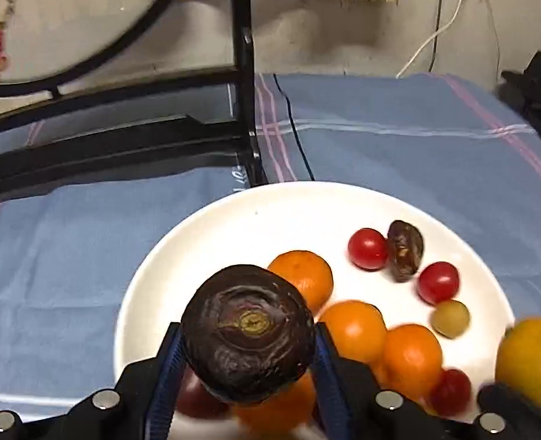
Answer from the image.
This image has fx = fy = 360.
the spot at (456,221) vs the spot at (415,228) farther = spot at (456,221)
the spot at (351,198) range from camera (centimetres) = 28.5
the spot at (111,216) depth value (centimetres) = 30.5
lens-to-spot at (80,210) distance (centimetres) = 30.5
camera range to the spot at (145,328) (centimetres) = 19.8
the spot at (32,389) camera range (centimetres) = 18.1
